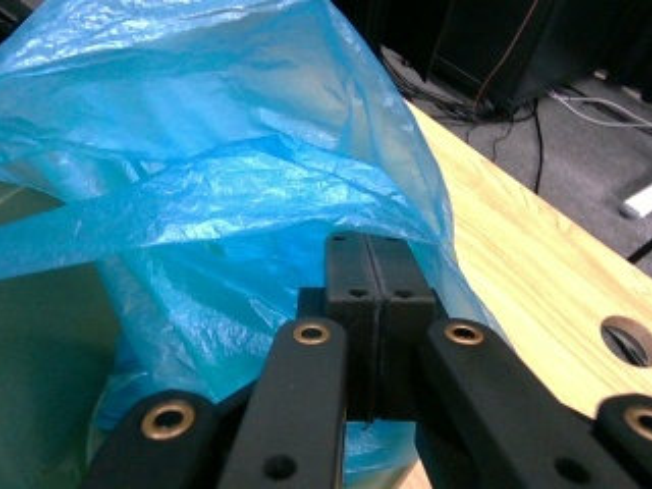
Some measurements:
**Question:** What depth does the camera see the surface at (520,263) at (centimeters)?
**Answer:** 43.1 cm

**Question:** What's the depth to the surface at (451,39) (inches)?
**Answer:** 57.9 in

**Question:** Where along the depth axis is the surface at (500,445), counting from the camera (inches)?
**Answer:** 1.9 in

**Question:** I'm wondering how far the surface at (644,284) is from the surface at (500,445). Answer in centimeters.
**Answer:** 47.7 cm

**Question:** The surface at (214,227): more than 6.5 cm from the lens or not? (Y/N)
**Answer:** Y

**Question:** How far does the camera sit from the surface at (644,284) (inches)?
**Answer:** 16.9 in

